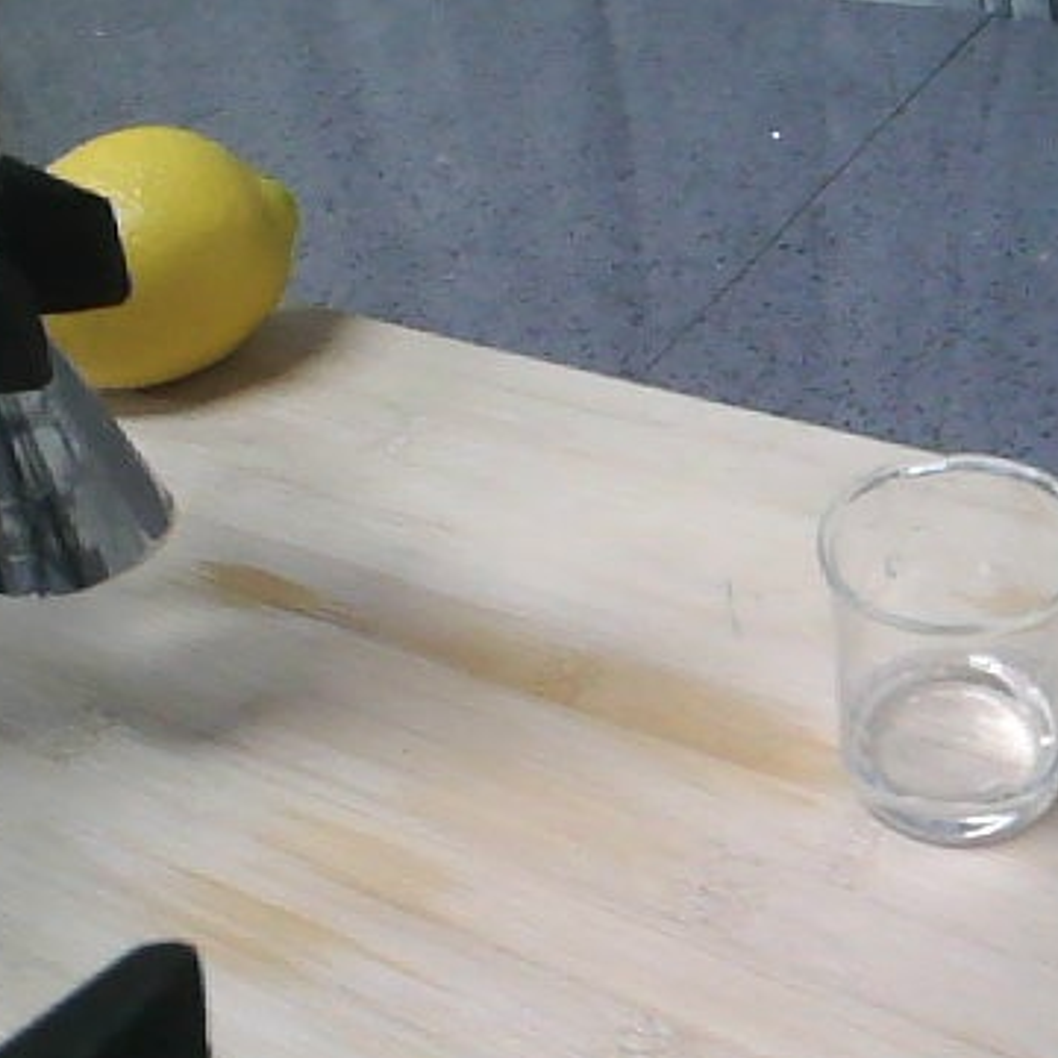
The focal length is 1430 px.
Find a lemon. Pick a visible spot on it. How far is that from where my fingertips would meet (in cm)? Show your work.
Where the fingertips would meet: at (728, 1039), depth ≈ 11.7 cm
Lemon: at (210, 224), depth ≈ 39.0 cm
Ahead = object depth − fingertip depth = 39.0 − 11.7 = 27.3 cm
Right of the fingertips ≈ -13.8 cm
Down from the fingertips ≈ -14.6 cm
Distance = √(ahead² + right² + down²) = √(27.3² + (-13.8)² + (-14.6)²) = 33.9 cm
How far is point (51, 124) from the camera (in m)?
0.62
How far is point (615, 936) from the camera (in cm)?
27.0
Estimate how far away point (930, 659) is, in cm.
25.0
